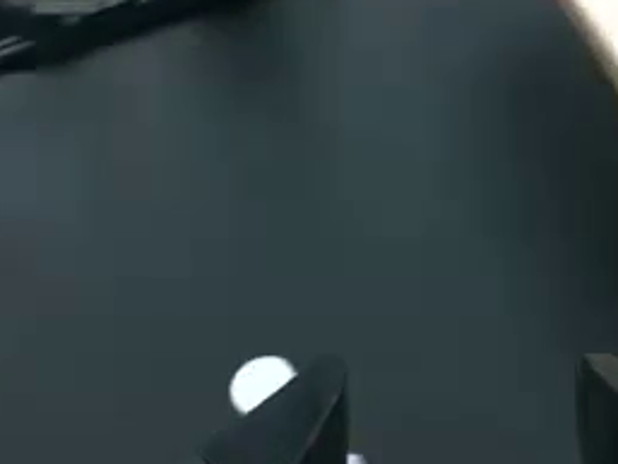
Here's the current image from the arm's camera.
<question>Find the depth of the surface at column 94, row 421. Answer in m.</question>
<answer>0.426 meters.</answer>
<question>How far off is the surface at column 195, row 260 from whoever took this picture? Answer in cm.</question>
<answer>47.1 centimeters.</answer>
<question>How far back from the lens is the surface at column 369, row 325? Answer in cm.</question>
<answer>40.9 centimeters.</answer>
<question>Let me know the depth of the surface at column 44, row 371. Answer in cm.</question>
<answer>45.6 centimeters.</answer>
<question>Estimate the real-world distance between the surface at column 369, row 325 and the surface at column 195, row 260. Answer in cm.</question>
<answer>12.1 centimeters.</answer>
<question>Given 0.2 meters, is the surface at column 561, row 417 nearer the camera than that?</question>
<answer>No.</answer>
